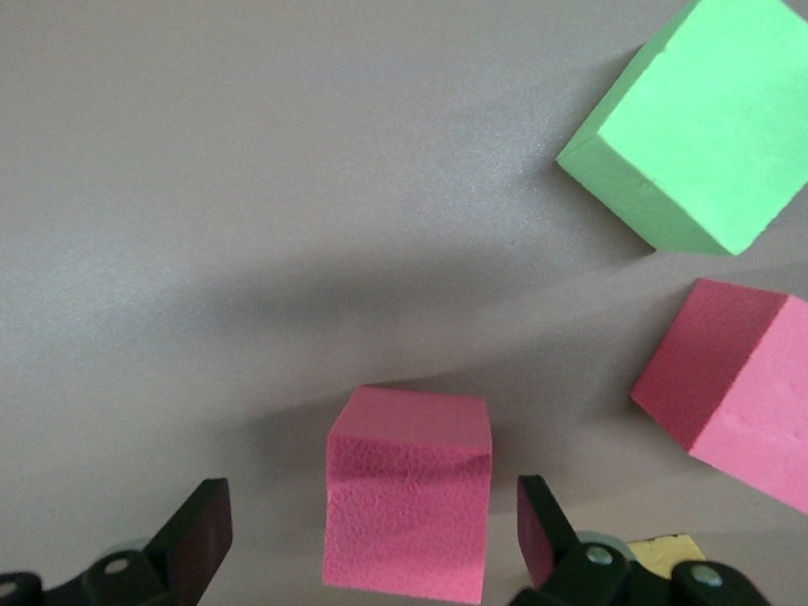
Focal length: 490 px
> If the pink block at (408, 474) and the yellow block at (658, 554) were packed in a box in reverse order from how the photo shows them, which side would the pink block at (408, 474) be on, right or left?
right
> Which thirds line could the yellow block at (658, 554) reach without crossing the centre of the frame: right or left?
right
